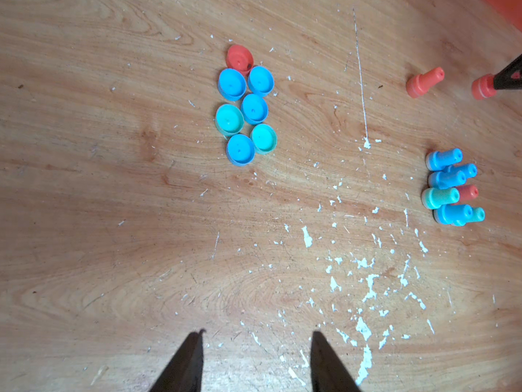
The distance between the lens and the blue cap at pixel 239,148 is 23 cm.
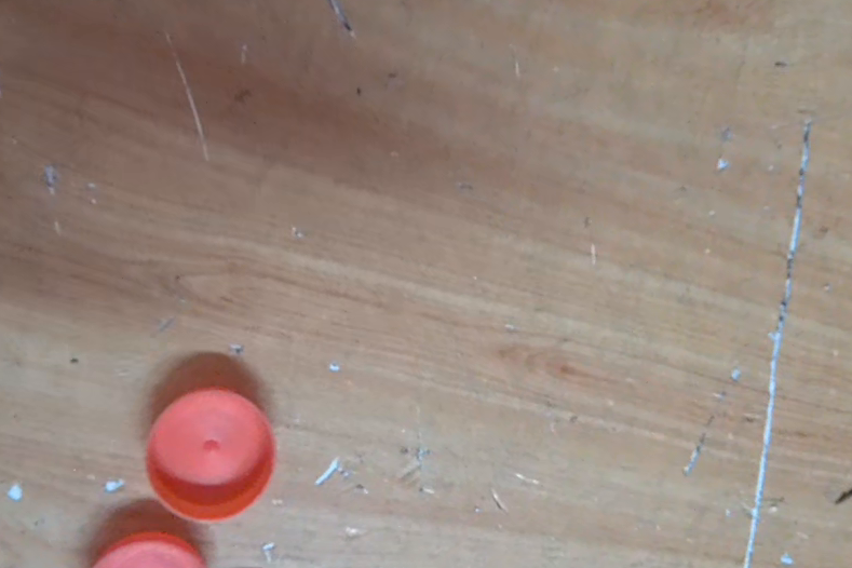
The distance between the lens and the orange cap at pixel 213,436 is 16 cm.
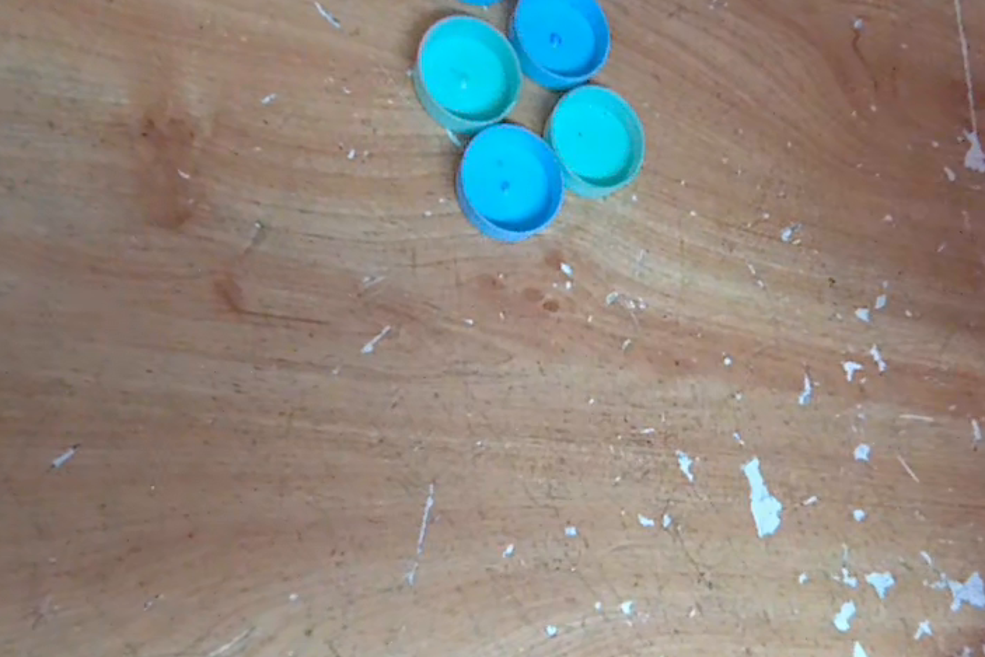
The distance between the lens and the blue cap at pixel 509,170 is 24 cm.
